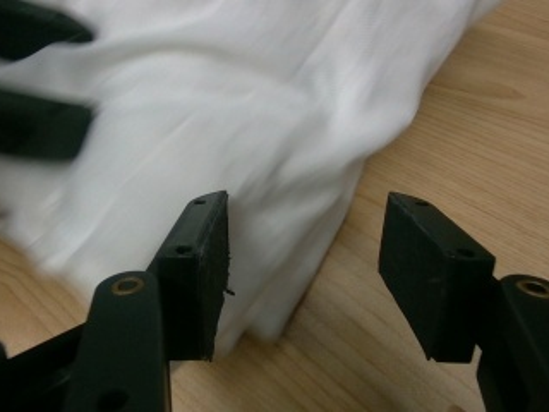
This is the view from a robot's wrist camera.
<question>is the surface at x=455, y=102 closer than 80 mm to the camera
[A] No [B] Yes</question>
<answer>A</answer>
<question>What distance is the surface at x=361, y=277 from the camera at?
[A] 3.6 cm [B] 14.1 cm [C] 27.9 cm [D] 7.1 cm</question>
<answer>B</answer>
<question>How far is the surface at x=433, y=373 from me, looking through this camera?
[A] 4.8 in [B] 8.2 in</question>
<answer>A</answer>
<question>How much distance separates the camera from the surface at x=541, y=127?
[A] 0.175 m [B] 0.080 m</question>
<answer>A</answer>
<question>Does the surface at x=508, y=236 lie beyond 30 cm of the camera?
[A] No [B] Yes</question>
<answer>A</answer>
